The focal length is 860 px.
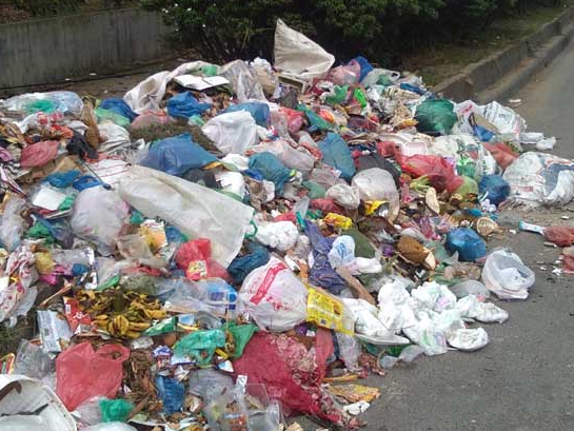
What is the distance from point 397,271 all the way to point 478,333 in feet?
2.83

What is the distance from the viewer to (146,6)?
324 inches

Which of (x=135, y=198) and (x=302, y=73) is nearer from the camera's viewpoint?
(x=135, y=198)

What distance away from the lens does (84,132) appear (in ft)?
17.4

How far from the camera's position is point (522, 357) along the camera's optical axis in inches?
152

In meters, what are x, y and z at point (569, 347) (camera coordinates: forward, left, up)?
(3.93, -1.28, -0.59)

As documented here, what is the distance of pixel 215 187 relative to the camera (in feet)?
16.0

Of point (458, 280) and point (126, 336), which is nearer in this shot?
point (126, 336)

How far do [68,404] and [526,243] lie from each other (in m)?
3.11

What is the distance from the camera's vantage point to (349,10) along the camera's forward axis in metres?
8.04

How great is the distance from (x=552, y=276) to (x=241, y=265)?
1769 mm

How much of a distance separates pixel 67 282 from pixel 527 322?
86.0 inches

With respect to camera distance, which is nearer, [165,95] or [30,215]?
[30,215]

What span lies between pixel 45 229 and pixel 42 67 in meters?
5.22

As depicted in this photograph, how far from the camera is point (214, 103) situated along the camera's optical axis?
631 centimetres

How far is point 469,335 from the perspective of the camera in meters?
4.03

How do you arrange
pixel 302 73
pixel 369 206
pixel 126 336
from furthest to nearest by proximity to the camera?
pixel 302 73, pixel 369 206, pixel 126 336

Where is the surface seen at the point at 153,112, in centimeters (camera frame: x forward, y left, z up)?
(606, 94, 73)

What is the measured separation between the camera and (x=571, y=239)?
524 cm

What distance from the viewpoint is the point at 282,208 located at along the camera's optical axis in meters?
5.09

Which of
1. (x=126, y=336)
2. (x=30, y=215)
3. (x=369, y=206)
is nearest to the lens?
(x=126, y=336)

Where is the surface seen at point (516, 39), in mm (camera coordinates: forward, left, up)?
(13649, -3690, 2825)

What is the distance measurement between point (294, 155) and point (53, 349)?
247 centimetres
